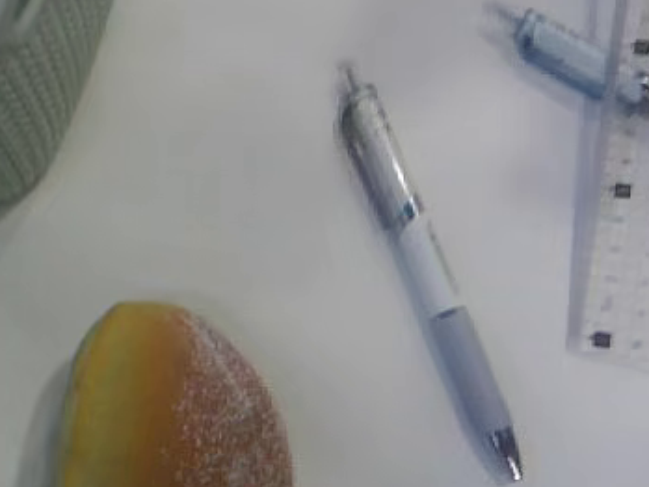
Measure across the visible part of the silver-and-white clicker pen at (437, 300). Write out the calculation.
Physical span ≈ 14.6 cm
Endpoints: (344, 78), (513, 481)
Span in the image = √((513 - 344)² + (481 - 78)²) = 437 px
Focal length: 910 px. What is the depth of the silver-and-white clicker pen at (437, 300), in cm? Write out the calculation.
Distance from the camera = focal length × physical span / span in the image = 910 × 14.6 / 437 = 30.4 cm
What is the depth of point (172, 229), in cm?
30.2
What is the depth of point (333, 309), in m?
0.294
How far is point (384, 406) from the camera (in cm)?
28.6
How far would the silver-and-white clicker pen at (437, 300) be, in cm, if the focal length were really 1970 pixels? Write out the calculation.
Distance from the camera = focal length × physical span / span in the image = 1970 × 14.6 / 437 = 65.8 cm
